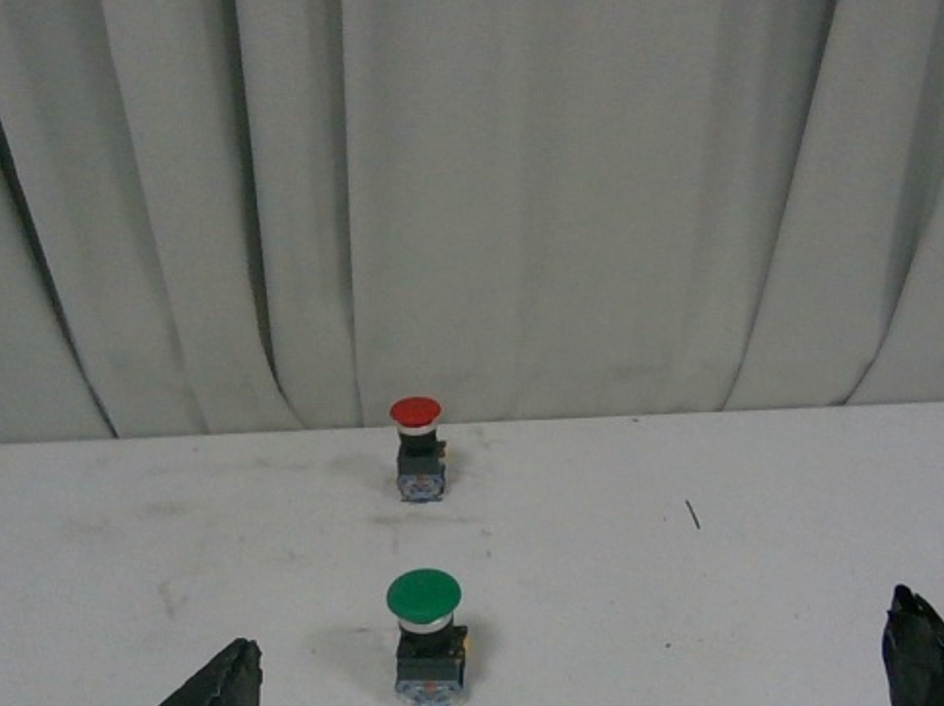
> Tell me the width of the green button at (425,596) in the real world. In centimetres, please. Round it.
Best guess: 4 cm.
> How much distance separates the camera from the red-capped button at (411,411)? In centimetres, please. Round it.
About 58 cm.
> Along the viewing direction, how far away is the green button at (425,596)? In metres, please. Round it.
0.39 m, roughly.
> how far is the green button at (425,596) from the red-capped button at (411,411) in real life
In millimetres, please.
Around 214 mm.
